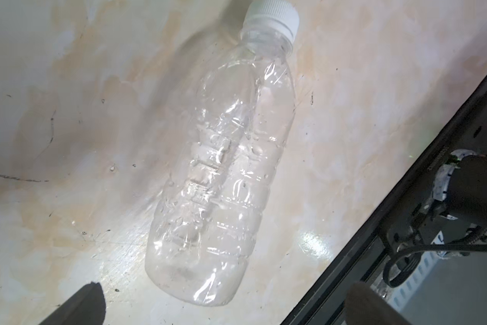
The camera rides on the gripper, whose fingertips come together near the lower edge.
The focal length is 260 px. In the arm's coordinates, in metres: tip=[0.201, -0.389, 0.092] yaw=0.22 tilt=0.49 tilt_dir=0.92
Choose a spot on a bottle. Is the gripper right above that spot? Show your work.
Bottle: at (219, 239)
Spot straight below the gripper: (194, 255)
Error right in the image ≈ 0.013 m
Error up in the image ≈ 0.006 m
Image right, in the arm's axes = (cos(yaw), sin(yaw)) = (cos(0.22), sin(0.22)) = (0.976, 0.218)
Image up, in the arm's axes = (-sin(yaw), cos(yaw)) = (-0.218, 0.976)
Move = error right × image right + error up × image up = 0.013 × (0.976, 0.218) + 0.006 × (-0.218, 0.976) = (0.011, 0.009) m
Target = tip + move = (0.201, -0.389) + (0.011, 0.009) = (0.212, -0.380) m
Distance to move = √(0.011² + 0.009²) = 0.014 m
Lined up (within 0.02 m)? 0.014 < 0.02, so yes
